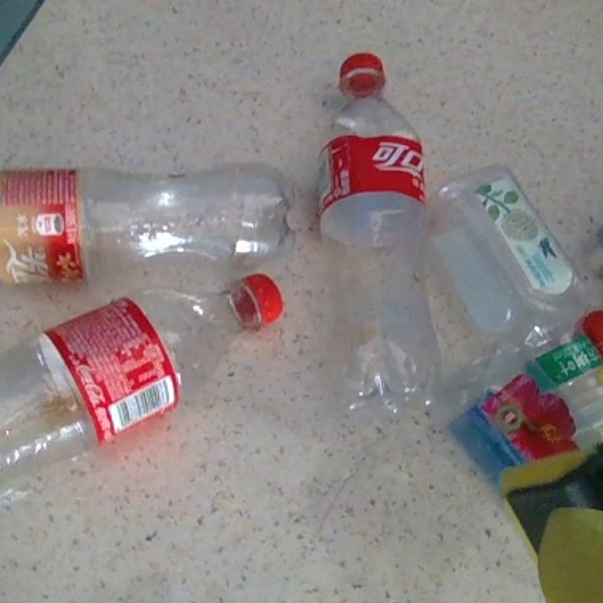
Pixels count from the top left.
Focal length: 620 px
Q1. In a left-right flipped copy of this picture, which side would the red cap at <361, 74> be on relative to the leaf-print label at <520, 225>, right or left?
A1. right

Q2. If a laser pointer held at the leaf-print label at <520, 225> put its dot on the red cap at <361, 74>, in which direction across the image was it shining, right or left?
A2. left

